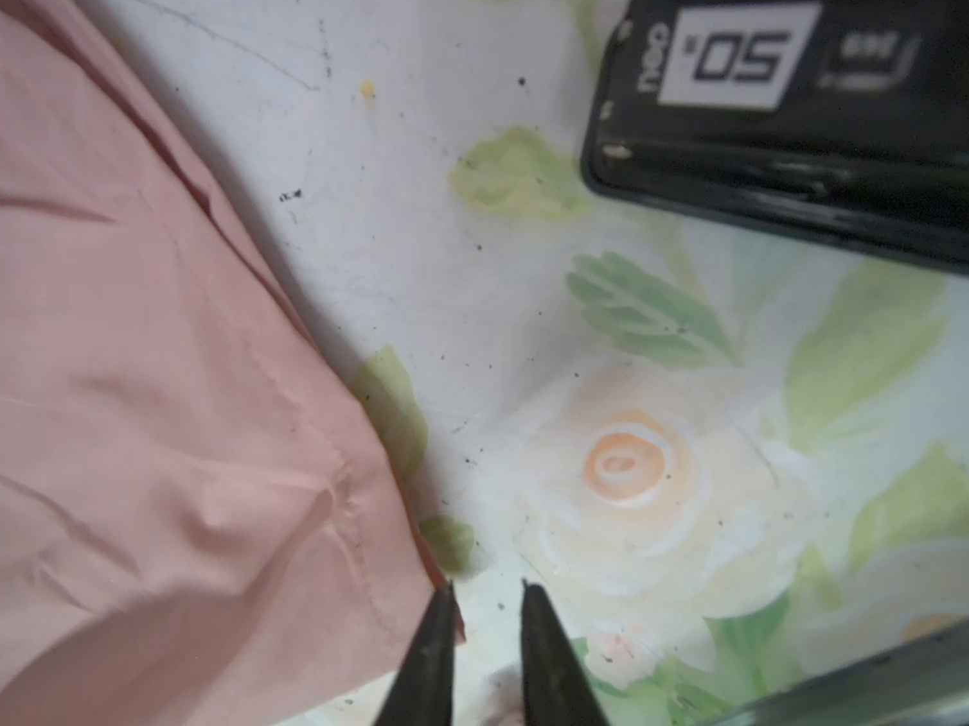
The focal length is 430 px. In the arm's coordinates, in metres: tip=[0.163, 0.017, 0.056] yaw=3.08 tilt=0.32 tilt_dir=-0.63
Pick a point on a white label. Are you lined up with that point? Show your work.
White label: at (739, 56)
Spot straight below the gripper: (524, 481)
Gap right in the picture ~ 0.038 m
Gap up in the picture ~ 0.099 m
Picture right, in the arm's axes = (cos(yaw), sin(yaw)) = (cos(3.08), sin(3.08)) = (-0.998, 0.062)
Picture up, in the arm's axes = (-sin(yaw), cos(yaw)) = (-0.062, -0.998)
Move = gap right * picture right + gap up * picture up = 0.038 * (-0.998, 0.062) + 0.099 * (-0.062, -0.998) = (-0.044, -0.096) m
Goal = tip + move = (0.163, 0.017) + (-0.044, -0.096) = (0.119, -0.079) m
Length of the move = sqrt((-0.044)**2 + (-0.096)**2) = 0.106 m
Lined up (within 0.02 m)? 0.106 >= 0.02, so no
